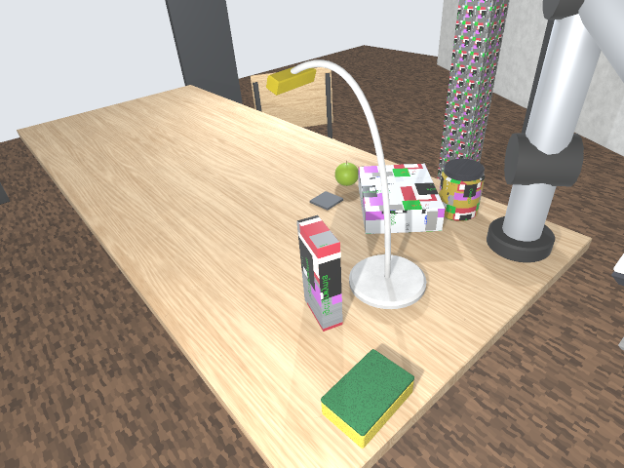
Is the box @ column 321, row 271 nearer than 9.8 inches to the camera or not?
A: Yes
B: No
B: No
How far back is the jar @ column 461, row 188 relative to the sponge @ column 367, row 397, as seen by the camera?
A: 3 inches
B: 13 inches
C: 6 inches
B: 13 inches
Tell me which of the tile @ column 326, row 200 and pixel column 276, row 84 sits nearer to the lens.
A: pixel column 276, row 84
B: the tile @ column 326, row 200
A: pixel column 276, row 84
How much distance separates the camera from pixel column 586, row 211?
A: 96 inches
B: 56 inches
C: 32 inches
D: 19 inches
A: 96 inches
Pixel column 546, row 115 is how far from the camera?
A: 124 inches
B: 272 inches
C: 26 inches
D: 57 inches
C: 26 inches
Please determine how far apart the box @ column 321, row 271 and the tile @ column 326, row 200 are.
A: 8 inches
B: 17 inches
B: 17 inches
